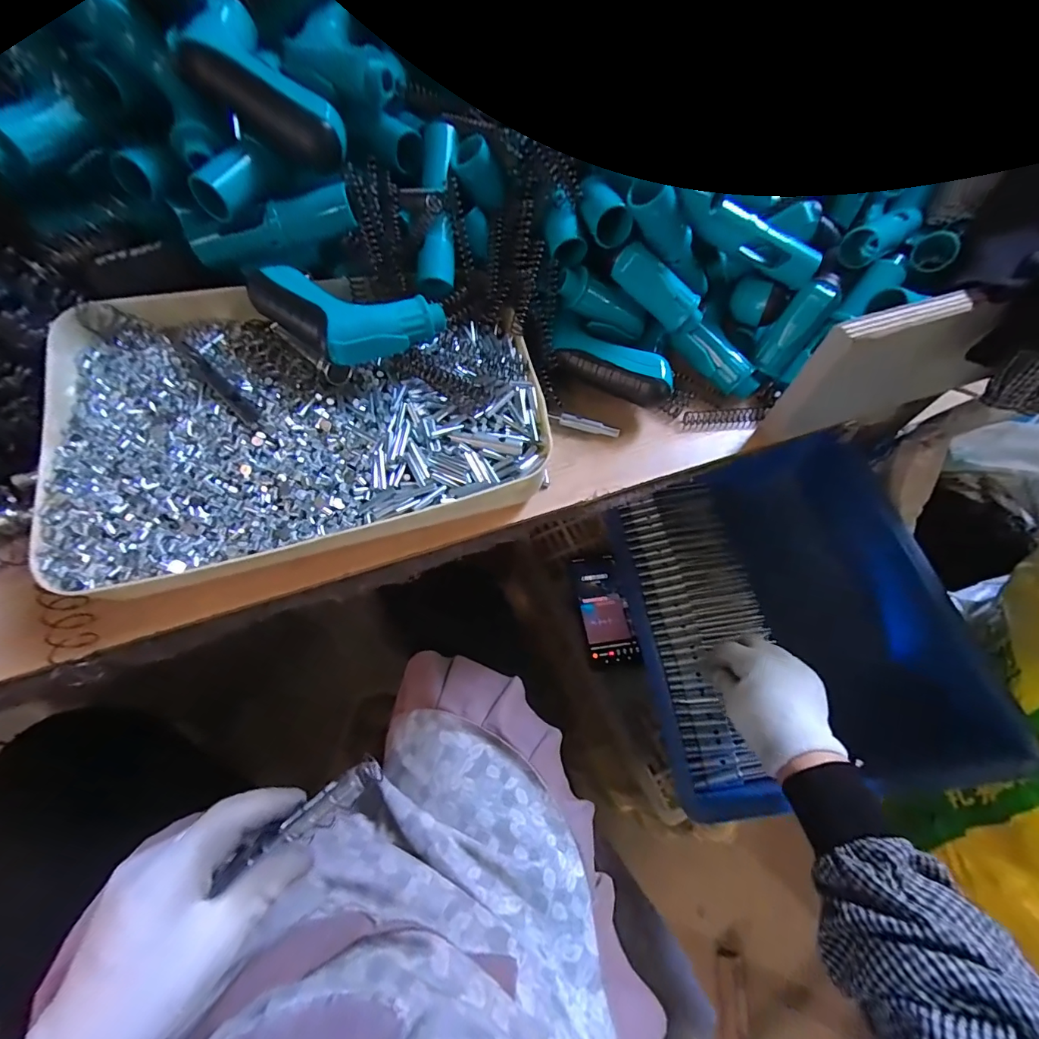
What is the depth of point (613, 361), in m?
0.360
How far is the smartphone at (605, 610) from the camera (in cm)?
62.7
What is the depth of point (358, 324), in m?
0.312
